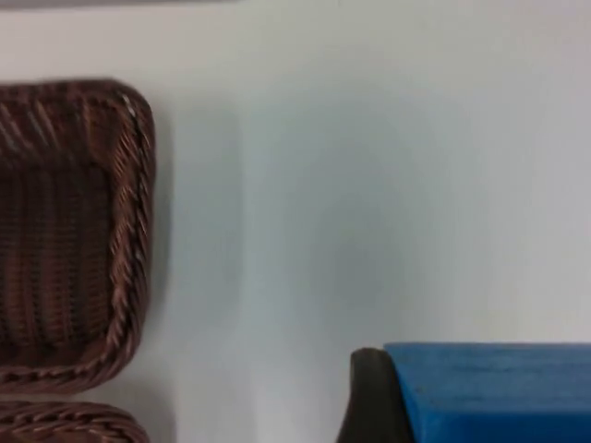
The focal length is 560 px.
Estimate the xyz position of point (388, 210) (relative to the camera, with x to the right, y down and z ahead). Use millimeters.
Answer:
(66, -19, 397)

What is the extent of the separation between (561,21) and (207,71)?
273mm

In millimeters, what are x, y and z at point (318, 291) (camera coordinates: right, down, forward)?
(16, 37, 383)

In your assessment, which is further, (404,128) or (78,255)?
(404,128)

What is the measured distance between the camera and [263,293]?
385 millimetres

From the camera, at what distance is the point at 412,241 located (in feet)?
1.279

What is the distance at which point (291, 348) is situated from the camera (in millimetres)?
373

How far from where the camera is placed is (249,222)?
40.0 centimetres

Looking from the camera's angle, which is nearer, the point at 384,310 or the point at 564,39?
the point at 384,310

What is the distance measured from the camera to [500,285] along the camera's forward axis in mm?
378

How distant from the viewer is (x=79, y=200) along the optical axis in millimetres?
393

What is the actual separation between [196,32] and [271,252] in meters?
0.190

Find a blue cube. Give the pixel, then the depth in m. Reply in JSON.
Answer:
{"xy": [489, 389], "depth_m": 0.095}

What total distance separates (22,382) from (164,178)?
6.66 inches

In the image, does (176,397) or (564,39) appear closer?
(176,397)

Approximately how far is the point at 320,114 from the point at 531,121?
0.498 feet

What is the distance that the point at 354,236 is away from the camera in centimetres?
39.3

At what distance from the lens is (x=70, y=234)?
0.386 meters
